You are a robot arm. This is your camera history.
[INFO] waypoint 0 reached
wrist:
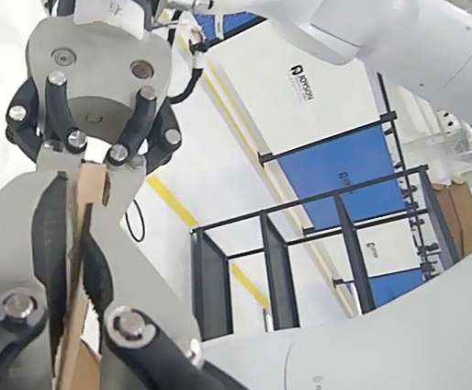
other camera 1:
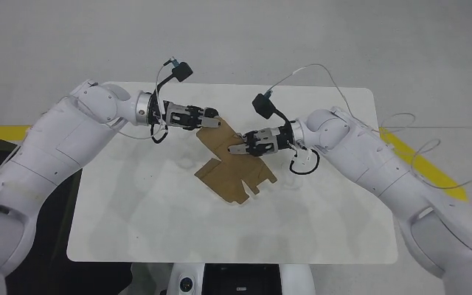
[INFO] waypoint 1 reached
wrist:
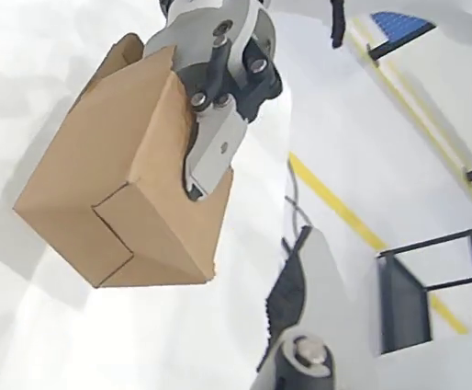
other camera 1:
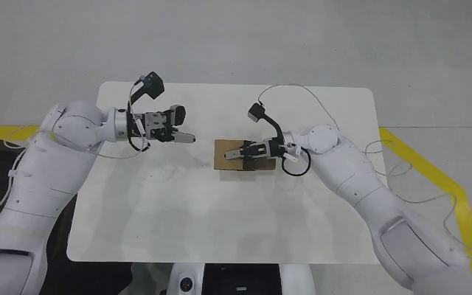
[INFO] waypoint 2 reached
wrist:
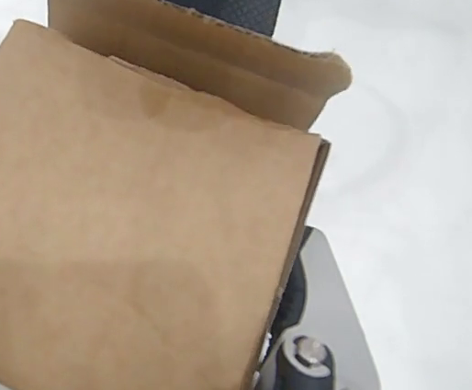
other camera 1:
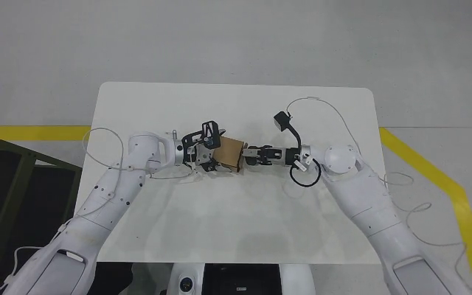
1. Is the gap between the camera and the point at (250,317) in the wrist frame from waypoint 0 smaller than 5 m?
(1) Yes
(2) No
1
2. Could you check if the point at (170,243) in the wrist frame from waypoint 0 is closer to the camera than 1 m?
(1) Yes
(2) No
2
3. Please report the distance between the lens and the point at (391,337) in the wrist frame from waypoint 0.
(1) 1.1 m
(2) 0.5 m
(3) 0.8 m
2
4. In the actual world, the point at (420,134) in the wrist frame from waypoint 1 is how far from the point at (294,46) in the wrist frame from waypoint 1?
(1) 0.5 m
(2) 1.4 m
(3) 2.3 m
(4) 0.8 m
2
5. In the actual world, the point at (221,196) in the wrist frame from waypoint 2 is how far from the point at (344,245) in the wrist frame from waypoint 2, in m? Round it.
0.1 m
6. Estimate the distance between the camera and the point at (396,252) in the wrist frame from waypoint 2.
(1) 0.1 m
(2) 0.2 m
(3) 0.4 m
2
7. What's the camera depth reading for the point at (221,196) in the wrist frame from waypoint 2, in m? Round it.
0.1 m
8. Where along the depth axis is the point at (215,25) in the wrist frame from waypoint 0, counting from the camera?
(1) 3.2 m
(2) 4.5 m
1
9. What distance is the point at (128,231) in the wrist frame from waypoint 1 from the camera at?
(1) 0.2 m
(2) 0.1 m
1
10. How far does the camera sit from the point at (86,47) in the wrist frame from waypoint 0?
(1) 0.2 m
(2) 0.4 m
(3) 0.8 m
1
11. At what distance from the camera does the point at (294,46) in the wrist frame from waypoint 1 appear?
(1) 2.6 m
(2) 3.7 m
1
